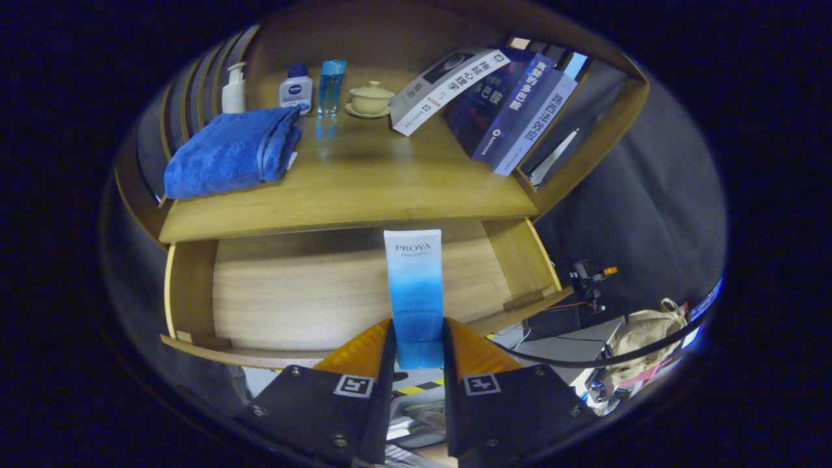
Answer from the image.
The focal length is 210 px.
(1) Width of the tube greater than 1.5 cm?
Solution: yes
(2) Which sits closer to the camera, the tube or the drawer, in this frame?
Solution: the tube
